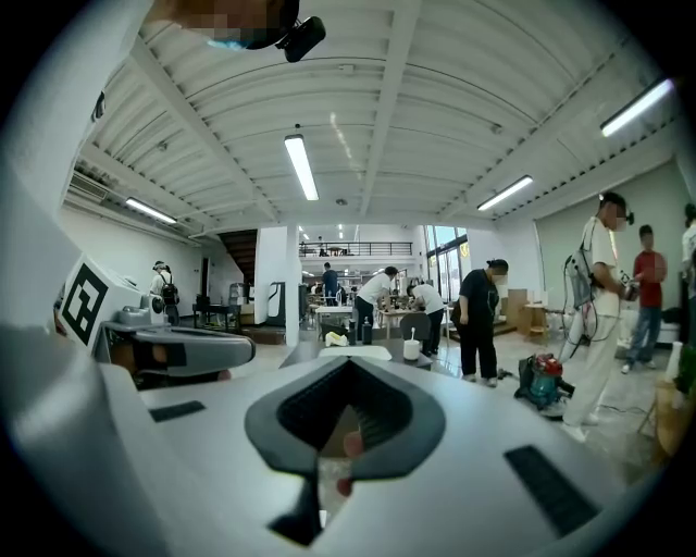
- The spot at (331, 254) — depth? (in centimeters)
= 444.3
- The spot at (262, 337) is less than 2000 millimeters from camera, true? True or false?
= false
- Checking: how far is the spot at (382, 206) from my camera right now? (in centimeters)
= 315.5
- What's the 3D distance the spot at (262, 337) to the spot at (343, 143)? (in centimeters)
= 365.0
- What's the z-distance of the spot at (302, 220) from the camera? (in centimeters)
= 330.7
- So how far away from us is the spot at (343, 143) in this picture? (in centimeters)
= 159.2
